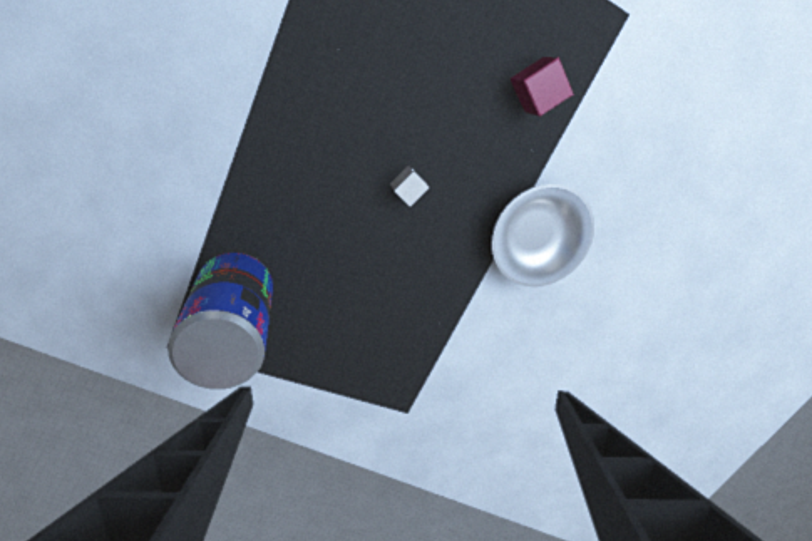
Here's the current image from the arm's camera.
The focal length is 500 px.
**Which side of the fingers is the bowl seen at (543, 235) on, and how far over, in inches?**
right by 5.3 in

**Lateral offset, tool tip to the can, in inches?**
left by 5.0 in

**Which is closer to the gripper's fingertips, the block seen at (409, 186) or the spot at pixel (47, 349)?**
the block seen at (409, 186)

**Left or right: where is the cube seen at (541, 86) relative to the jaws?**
right

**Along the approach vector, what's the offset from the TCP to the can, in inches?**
6.6 in

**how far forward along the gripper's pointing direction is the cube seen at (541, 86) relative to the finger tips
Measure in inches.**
12.0 in

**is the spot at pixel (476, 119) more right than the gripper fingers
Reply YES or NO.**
YES

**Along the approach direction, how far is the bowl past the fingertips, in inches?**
13.3 in

